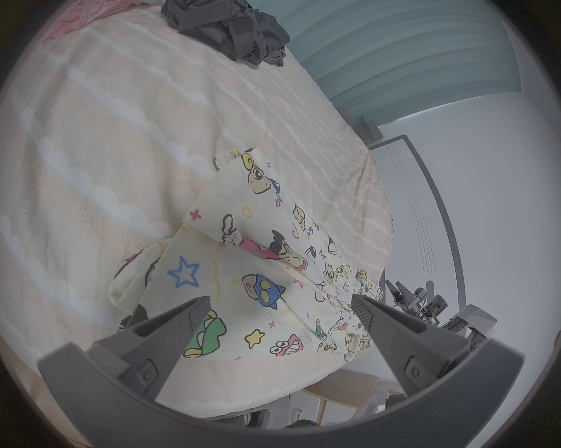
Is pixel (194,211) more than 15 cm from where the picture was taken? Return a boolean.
False

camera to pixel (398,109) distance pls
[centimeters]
100.0 cm.

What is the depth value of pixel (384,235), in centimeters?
55.3 cm.

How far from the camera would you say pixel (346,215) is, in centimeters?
42.1 cm.

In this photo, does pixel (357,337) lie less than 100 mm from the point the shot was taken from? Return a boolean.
False

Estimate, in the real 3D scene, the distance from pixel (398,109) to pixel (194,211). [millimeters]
1876 mm.

